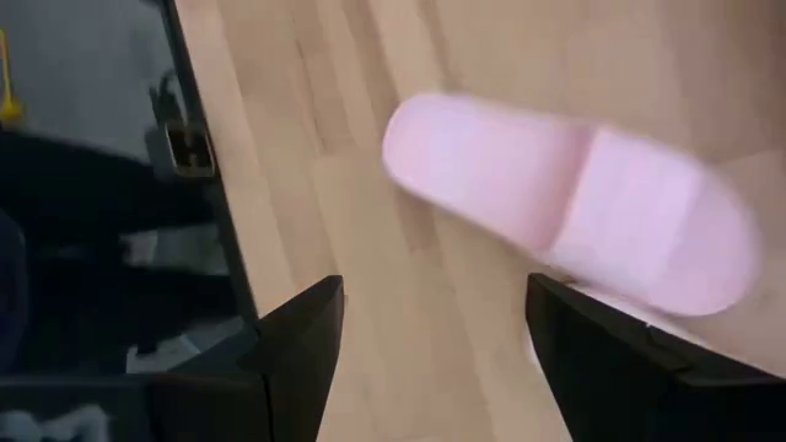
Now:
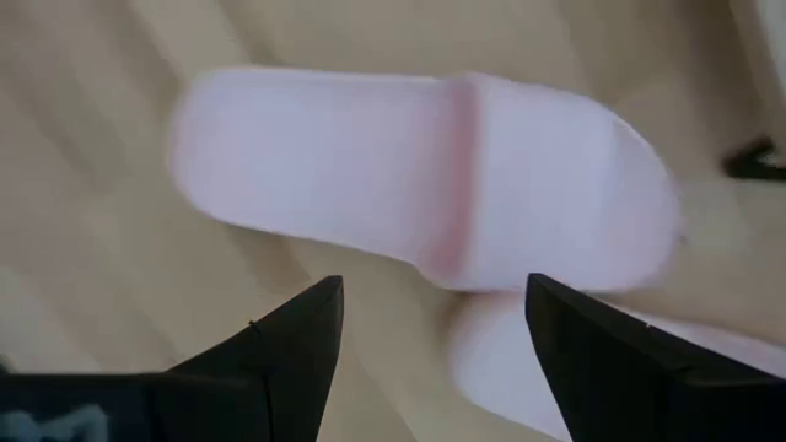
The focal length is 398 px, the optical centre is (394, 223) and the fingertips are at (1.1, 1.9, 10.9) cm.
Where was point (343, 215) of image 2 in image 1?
[475, 202]
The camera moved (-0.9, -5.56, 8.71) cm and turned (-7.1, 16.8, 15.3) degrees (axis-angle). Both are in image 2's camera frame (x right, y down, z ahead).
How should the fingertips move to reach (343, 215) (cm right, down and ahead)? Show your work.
Same point in image 1: (475, 202)
Lens distortion: small
With the camera's turn undone = (475, 202) rotated by (7.1, -16.8, -15.3) degrees = (344, 148)
Disparity in y = 148 - 215 = -67 px
Pixels from centre = 148 - 223 = -75 px
Depth = (focal length * move down - pixels from centre * move ahead) / disparity = (398 * (-5.56) - (-75) * 8.71) / (-67) = (-2212.88 - (-653.25)) / (-67) = -1559.63 / (-67) = 23.3 cm
Right of the camera = (x - centre x) * depth / focal length = (343 - 394) * 23.3 / 398 = -3.0 cm
Down from the camera = (y - centre y) * depth / focal length = (215 - 223) * 23.3 / 398 = -0.5 cm
From the fingertips = (right, down, depth) - fingertips = (-3.0, -0.5, 23.3) - (1.1, 1.9, 10.9) = (-4.1, -2.4, 12.4) cm
Between the fingers? no
